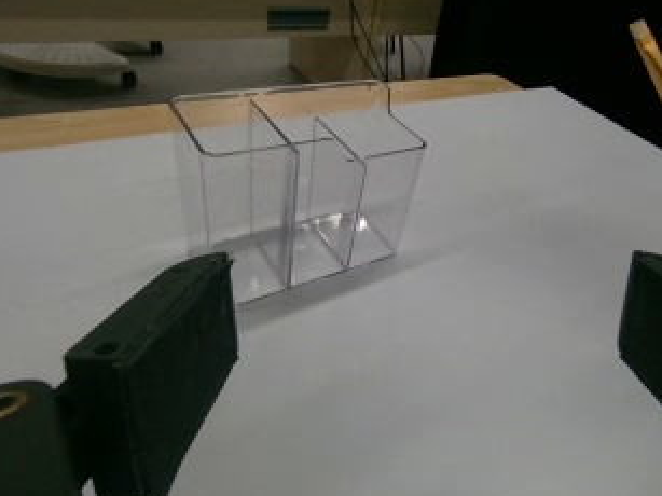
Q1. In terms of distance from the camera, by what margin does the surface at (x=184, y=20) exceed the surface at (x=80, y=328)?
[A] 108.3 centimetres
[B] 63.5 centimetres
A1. A

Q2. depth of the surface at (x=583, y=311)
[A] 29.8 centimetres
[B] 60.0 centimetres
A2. A

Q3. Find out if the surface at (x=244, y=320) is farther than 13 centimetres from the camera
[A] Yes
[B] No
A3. A

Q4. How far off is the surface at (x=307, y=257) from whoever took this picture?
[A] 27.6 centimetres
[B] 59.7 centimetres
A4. A

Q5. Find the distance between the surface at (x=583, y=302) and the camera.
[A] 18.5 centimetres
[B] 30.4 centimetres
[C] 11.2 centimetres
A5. B

